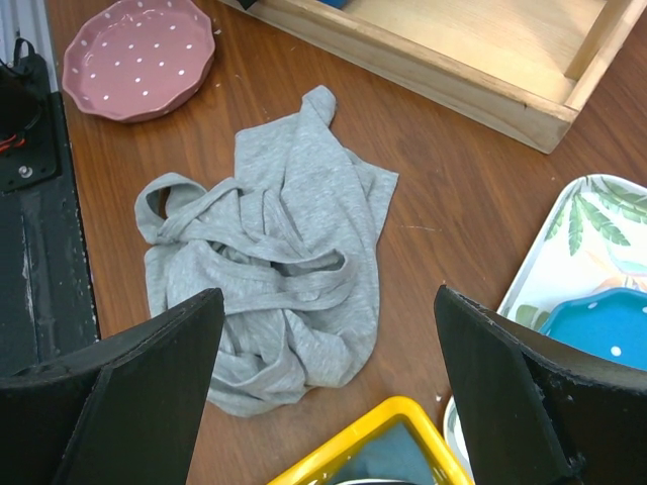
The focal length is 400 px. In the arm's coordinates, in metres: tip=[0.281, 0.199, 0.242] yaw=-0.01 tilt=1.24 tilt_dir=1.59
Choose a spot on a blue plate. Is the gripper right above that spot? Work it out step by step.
Blue plate: pixel (603, 323)
Spot straight below the gripper: (354, 354)
Error right in the image ≈ 0.210 m
Error up in the image ≈ 0.021 m
Image right, in the arm's axes = (cos(yaw), sin(yaw)) = (cos(-0.01), sin(-0.01)) = (1.000, -0.010)
Image up, in the arm's axes = (-sin(yaw), cos(yaw)) = (0.010, 1.000)
Move = error right × image right + error up × image up = 0.210 × (1.000, -0.010) + 0.021 × (0.010, 1.000) = (0.210, 0.019) m
Target = tip + move = (0.281, 0.199) + (0.210, 0.019) = (0.491, 0.218) m
Distance to move = √(0.210² + 0.019²) = 0.211 m
Lined up (within 0.02 m)? 0.211 ≥ 0.02, so no
